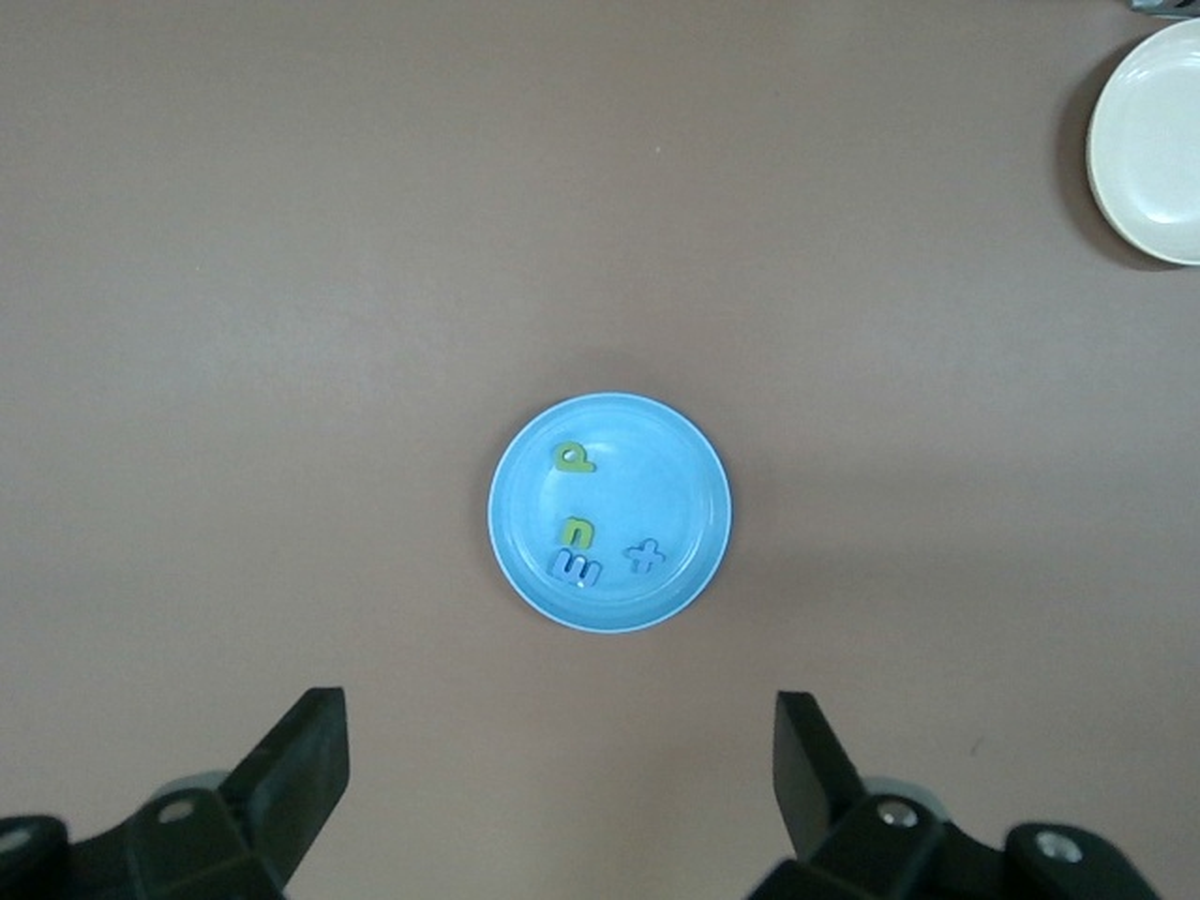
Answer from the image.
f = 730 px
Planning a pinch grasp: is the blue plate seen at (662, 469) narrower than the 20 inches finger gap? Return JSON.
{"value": true}
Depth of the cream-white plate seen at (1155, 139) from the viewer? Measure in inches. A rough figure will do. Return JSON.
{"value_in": 24}
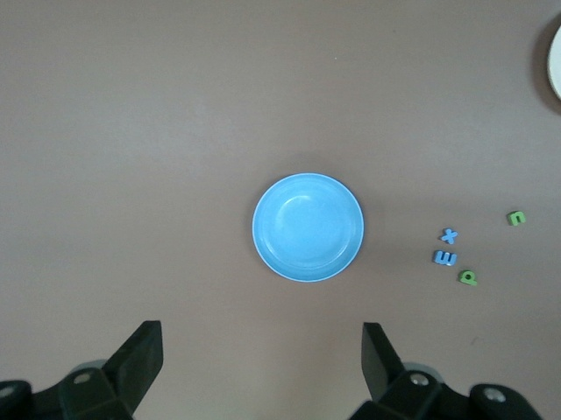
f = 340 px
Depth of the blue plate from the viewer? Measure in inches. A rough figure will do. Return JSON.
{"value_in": 25}
